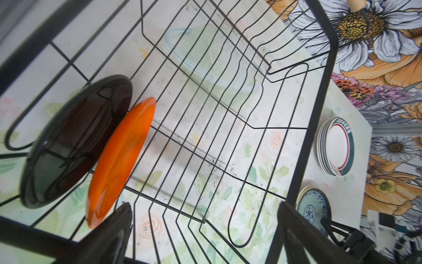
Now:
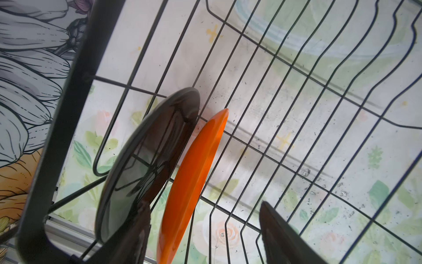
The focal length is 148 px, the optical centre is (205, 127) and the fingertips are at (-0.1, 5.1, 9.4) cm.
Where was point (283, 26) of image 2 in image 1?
[194, 61]
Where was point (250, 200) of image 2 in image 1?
[172, 189]
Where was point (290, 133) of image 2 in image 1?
[199, 132]
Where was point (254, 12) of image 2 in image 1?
[175, 46]
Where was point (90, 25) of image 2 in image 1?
[61, 6]
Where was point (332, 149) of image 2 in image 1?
[223, 143]
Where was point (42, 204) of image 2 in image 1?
out of view
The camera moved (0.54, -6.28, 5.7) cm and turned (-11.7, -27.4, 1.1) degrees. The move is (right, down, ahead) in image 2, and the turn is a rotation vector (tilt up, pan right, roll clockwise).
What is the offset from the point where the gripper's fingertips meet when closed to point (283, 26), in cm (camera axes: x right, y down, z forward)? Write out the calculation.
In image 1: (194, 61)
Lens distortion: small, but non-square pixels can throw off triangulation
Depth by eye: about 20.7 cm
Right of the camera: about 10.9 cm
Down from the camera: about -13.1 cm
From the fingertips = (right, down, depth) - fingertips = (10.9, -13.1, 20.7) - (-0.1, 5.1, 9.4) = (11.0, -18.2, 11.3) cm
Between the fingers? no
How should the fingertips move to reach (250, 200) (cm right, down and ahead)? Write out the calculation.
In image 1: (172, 189)
Lens distortion: small
Corrected for the turn = (172, 189) rotated by (11.7, 27.4, -1.1) degrees = (245, 156)
Disparity in y = 156 - 200 = -44 px
Pixels from centre = 156 - 127 = 29 px
Depth = (focal length * move down - pixels from centre * move ahead) / disparity = (148 * (-6.28) - 29 * 5.7) / (-44) = (-929.44 - 165.3) / (-44) = -1094.74 / (-44) = 24.9 cm
Right of the camera: about 7.6 cm
Down from the camera: about 11.4 cm
From the fingertips = (right, down, depth) - fingertips = (7.6, 11.4, 24.9) - (-0.1, 5.1, 9.4) = (7.7, 6.3, 15.5) cm
Between the fingers? no
